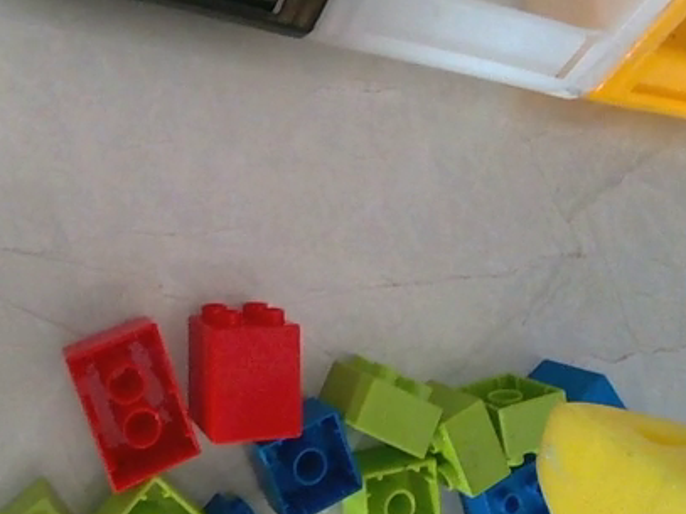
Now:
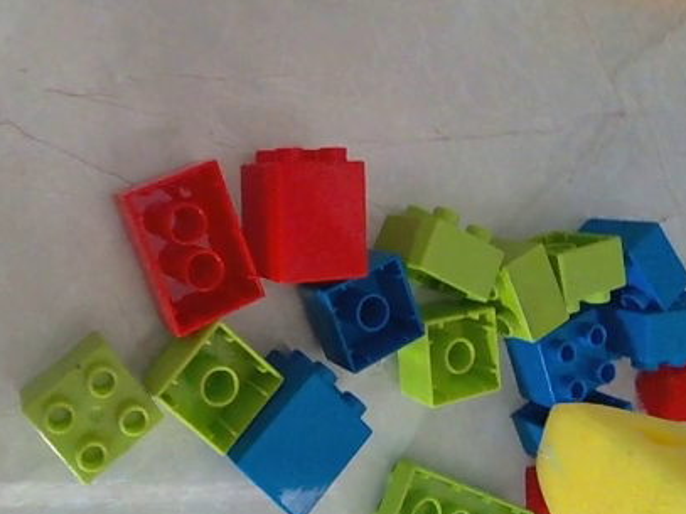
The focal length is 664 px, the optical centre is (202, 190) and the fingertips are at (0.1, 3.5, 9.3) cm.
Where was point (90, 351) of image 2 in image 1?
[30, 505]
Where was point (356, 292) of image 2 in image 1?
[294, 445]
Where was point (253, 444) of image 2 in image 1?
out of view
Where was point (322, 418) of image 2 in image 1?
out of view
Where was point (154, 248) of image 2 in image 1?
[97, 403]
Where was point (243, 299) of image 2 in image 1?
[180, 455]
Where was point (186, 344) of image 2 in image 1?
[123, 498]
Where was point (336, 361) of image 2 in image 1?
[276, 510]
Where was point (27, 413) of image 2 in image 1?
out of view
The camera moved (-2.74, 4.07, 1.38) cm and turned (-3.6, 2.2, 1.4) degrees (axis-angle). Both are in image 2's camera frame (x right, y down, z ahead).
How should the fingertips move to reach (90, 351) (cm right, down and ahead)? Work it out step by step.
Match in image 1: (30, 505)
Lens distortion: small
Without the rotation = (30, 505) rotated by (3.6, -2.2, -1.4) degrees = (15, 463)
Shift in y = 463 − 351 = 112 px
Pixels from centre = 463 − 190 = 273 px
Depth = (focal length × move down − pixels from centre × move ahead) ÷ shift = (664 × 4.07 − 273 × 1.38) ÷ 112 = (2702.48 − 376.74) ÷ 112 = 2325.74 ÷ 112 = 20.8 cm
Right of the camera = (x − centre x) × depth ÷ focal length = (90 − 202) × 20.8 ÷ 664 = -3.5 cm
Down from the camera = (y − centre y) × depth ÷ focal length = (351 − 190) × 20.8 ÷ 664 = 5.0 cm
From the fingertips = (right, down, depth) − fingertips = (-3.5, 5.0, 20.8) − (0.1, 3.5, 9.3) = (-3.6, 1.5, 11.5) cm
Is that point where the fingertips would close? no
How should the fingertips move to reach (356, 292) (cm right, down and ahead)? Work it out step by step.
Match in image 1: (294, 445)
Lens distortion: small
Without the rotation = (294, 445) rotated by (3.6, -2.2, -1.4) degrees = (272, 395)
Shift in y = 395 − 292 = 103 px
Pixels from centre = 395 − 190 = 205 px
Depth = (focal length × move down − pixels from centre × move ahead) ÷ shift = (664 × 4.07 − 205 × 1.38) ÷ 103 = (2702.48 − 282.9) ÷ 103 = 2419.58 ÷ 103 = 23.5 cm
Right of the camera = (x − centre x) × depth ÷ focal length = (356 − 202) × 23.5 ÷ 664 = 5.5 cm
Down from the camera = (y − centre y) × depth ÷ focal length = (292 − 190) × 23.5 ÷ 664 = 3.6 cm
From the fingertips = (right, down, depth) − fingertips = (5.5, 3.6, 23.5) − (0.1, 3.5, 9.3) = (5.4, 0.1, 14.2) cm
Is that point where the fingertips would close? no
